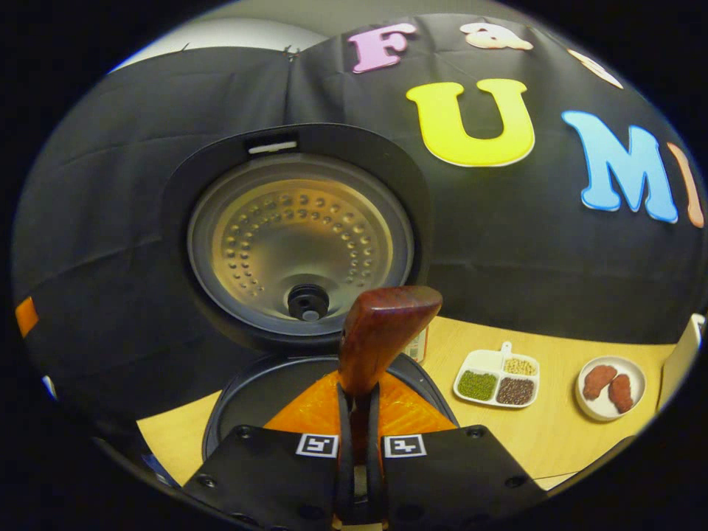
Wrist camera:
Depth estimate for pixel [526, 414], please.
23.2 cm

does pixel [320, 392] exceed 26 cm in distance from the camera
no

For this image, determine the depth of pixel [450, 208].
56.2 cm

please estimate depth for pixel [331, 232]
18.7 cm

